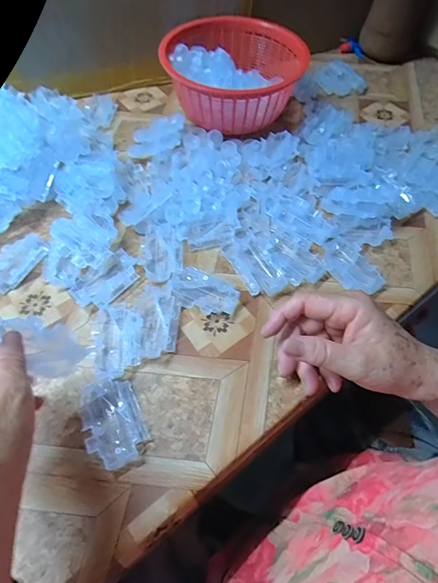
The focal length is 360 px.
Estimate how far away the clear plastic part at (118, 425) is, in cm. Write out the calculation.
Opposite edges: (113, 380), (113, 471)
Physical size: about 7.3 cm
Size in the image = 471 - 380 = 91 px
Depth = focal length * physical size / size in the image = 360 * 7.3 / 91 = 28.9 cm
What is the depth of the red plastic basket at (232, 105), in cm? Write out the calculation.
Opposite edges: (158, 60), (310, 60)
Physical size: about 20.7 cm
Size in the image = 310 - 158 = 152 px
Depth = focal length * physical size / size in the image = 360 * 20.7 / 152 = 49.0 cm
